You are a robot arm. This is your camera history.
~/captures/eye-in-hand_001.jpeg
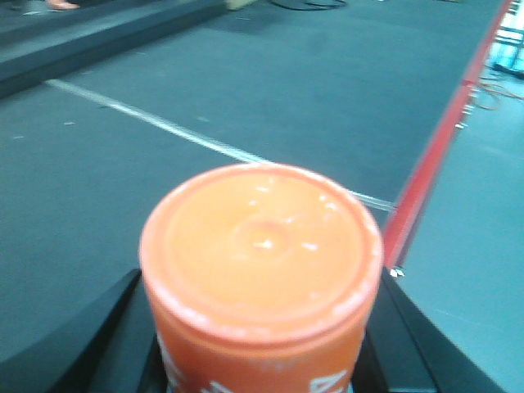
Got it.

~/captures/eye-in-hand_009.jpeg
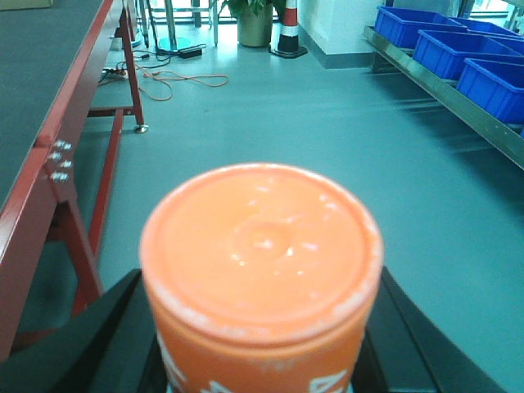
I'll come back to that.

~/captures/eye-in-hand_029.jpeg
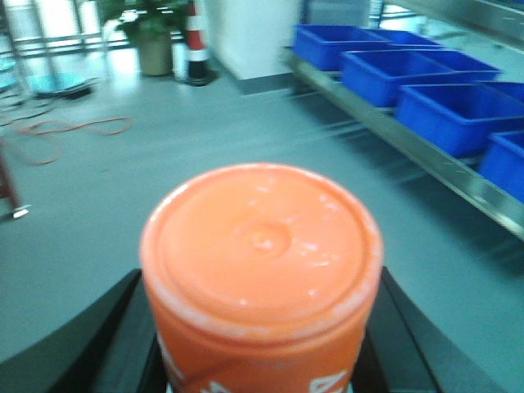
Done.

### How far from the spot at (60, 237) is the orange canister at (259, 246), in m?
approx 1.662m

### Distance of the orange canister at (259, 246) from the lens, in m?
The orange canister at (259, 246) sits about 0.092m away.

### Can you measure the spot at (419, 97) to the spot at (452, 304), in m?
It comes to 0.780m.

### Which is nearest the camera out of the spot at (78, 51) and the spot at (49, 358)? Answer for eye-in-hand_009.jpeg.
That would be the spot at (49, 358).

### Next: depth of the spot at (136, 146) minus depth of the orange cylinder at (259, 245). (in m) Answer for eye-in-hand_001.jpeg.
Roughly 0.675m.

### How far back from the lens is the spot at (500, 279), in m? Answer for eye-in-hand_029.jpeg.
1.488m from the camera.

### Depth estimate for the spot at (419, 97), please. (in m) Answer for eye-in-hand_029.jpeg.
I'd estimate 1.604m.

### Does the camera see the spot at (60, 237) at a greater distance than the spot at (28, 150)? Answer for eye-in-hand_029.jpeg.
No.

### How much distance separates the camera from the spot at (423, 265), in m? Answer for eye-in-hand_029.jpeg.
1.524m, roughly.

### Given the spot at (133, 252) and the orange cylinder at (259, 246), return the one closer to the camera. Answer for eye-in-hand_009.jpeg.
the orange cylinder at (259, 246)

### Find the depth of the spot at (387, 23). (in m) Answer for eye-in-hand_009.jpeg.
2.409m.

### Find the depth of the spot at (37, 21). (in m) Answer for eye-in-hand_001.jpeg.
Its depth is about 1.158m.

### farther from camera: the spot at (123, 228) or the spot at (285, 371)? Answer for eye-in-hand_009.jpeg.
The farther one is the spot at (123, 228).

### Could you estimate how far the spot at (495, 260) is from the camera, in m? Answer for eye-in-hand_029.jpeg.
That's 1.562m.

